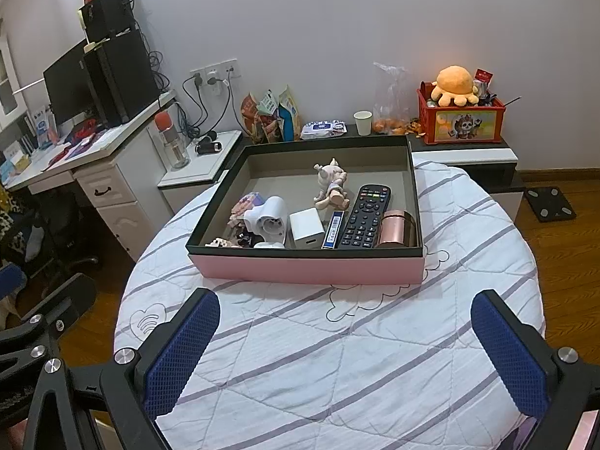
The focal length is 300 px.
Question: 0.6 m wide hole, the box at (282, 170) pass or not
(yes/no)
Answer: yes

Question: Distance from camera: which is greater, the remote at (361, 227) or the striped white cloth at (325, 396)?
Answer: the remote

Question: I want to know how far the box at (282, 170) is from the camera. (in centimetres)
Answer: 51.7 cm

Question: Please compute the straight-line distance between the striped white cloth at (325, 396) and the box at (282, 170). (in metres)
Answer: 0.376 m

